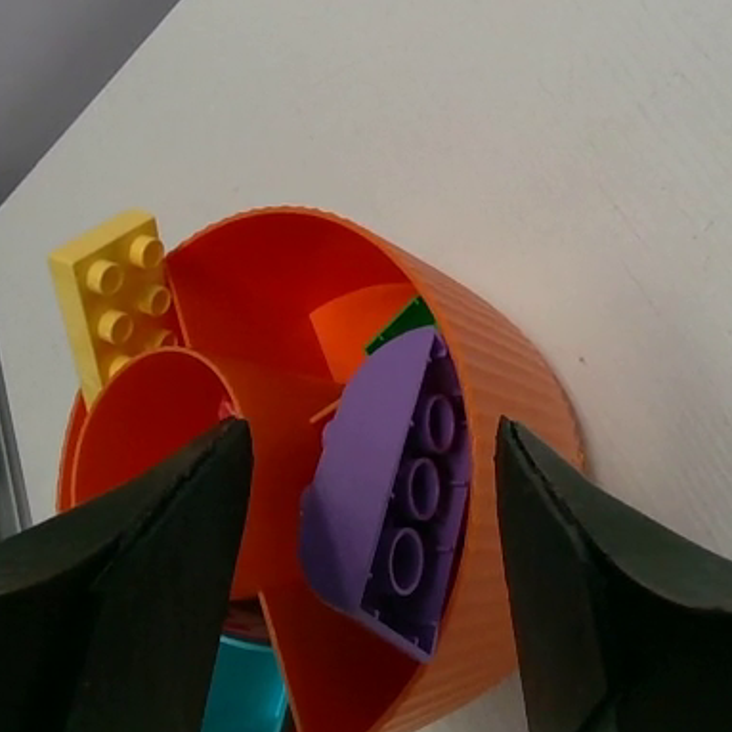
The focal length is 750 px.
(1) Compute the distance between the fingertips and the purple brick located at (385,505). (in mm) Leave out the unit.
Solution: 14
(2) Distance the end effector must still advance to draw level with the yellow brick located at (111,291) in mm? Leave out the unit.
Solution: 58
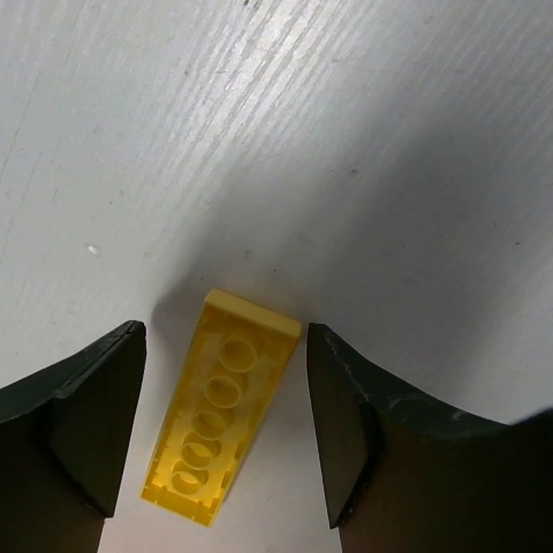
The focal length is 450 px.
(3) Compute the distance between the fingertips and the short yellow lego located at (242,346). (in mm) Leave out the unit.
Solution: 9
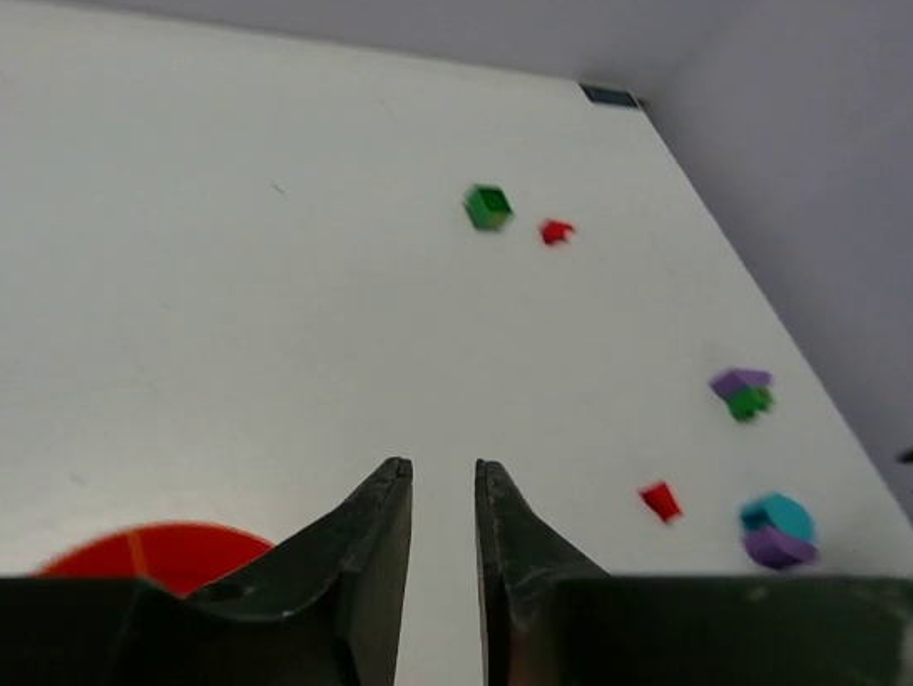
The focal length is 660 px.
(4) Compute the distance between the fingertips and the red round lego located at (657,496). (in mm) Leave out the unit.
Solution: 425
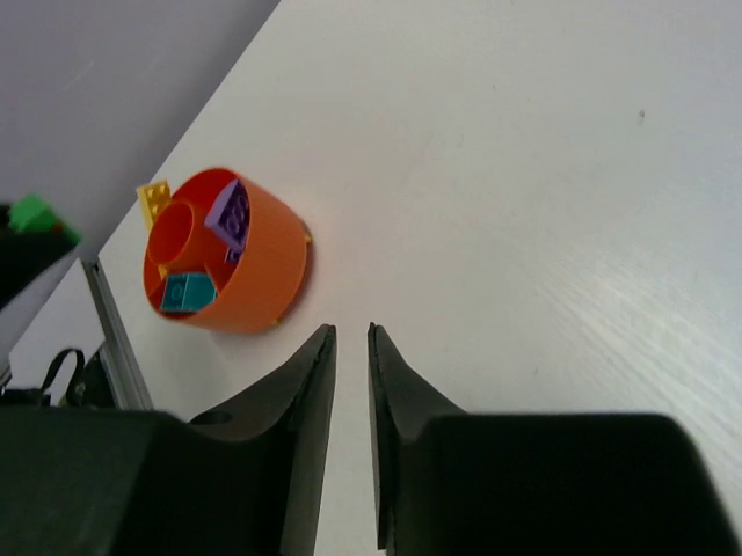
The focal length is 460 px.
(5) Compute the distance between the fingertips and the green lego located at (29,214). (in mm) Leave out the unit.
Solution: 262
